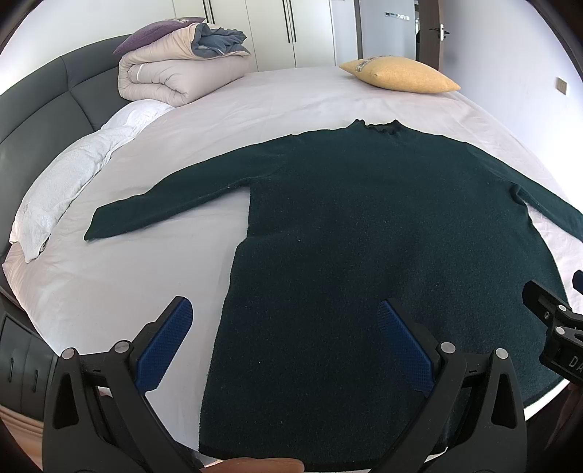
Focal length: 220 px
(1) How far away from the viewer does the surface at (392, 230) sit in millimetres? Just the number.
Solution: 253
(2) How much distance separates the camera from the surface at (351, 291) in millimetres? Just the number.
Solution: 211
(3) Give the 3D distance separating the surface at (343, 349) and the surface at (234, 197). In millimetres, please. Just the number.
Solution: 265
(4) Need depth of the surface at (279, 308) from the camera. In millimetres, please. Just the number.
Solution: 211
